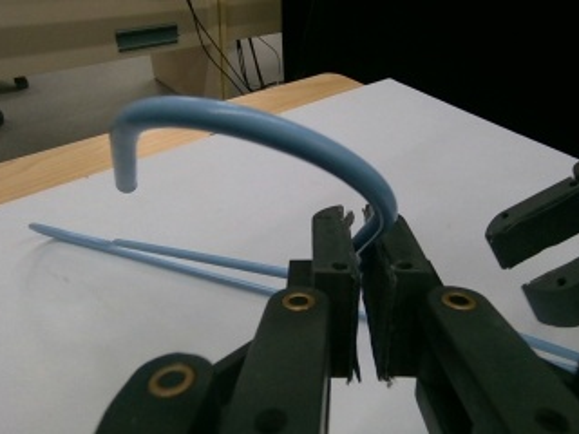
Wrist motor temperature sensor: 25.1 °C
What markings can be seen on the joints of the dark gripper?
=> Brass-coloured rings
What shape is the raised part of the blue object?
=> A curved hook
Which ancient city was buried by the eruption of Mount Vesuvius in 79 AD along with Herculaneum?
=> Pompeii was buried along with Herculaneum.
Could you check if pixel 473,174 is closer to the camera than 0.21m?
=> no
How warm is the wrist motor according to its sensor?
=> The wrist motor is at 25.1 °C.
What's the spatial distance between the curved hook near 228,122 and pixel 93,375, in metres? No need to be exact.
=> Somewhere around 0.18m.
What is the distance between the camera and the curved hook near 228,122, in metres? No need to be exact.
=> Depth: 0.07m.
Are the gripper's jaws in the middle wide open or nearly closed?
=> Nearly closed
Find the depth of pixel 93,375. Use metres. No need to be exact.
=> Pixel 93,375 sits about 0.20m away.
